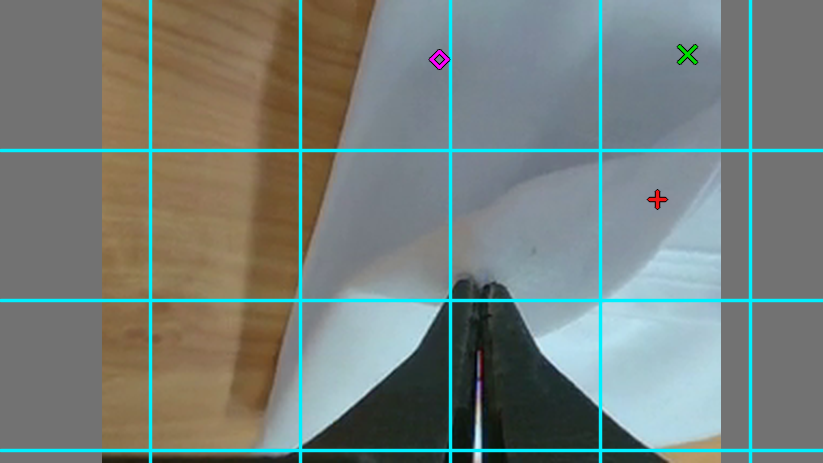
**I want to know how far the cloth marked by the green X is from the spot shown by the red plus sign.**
5.2 cm.

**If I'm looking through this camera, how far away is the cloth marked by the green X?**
21.8 cm.

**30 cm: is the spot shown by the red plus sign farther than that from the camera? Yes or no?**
No.

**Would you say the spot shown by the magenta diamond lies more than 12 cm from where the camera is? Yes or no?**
Yes.

